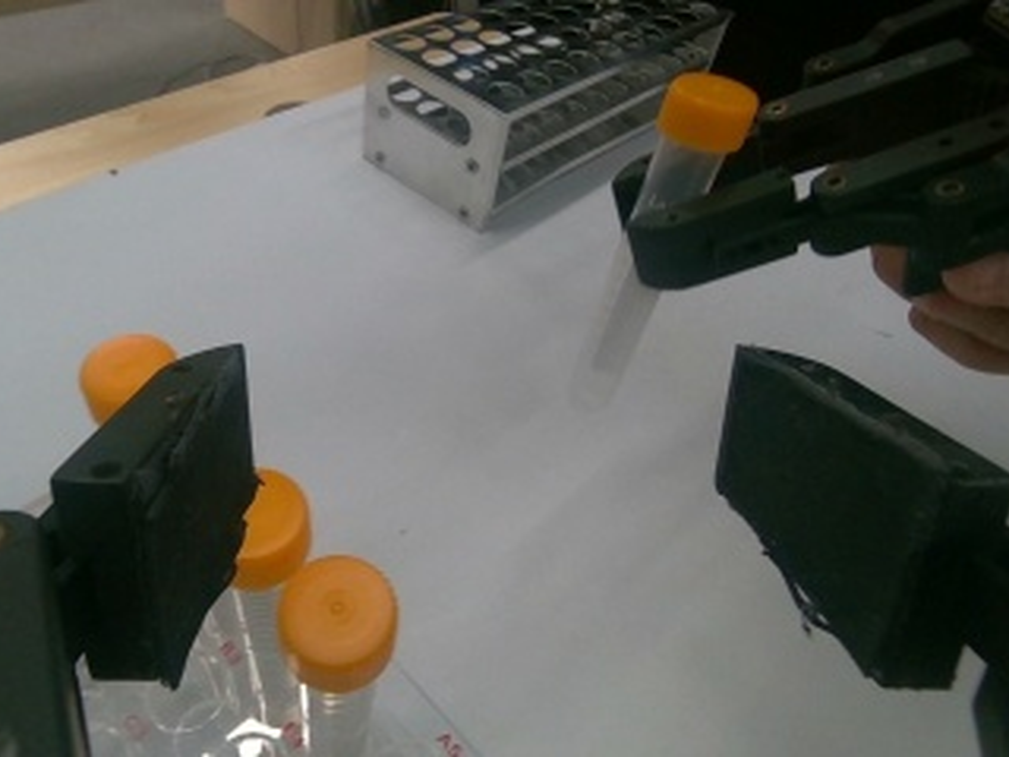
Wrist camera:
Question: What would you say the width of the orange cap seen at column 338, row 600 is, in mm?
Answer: Probably around 19 mm.

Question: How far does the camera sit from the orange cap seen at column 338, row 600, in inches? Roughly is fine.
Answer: The orange cap seen at column 338, row 600 sits about 5 in away.

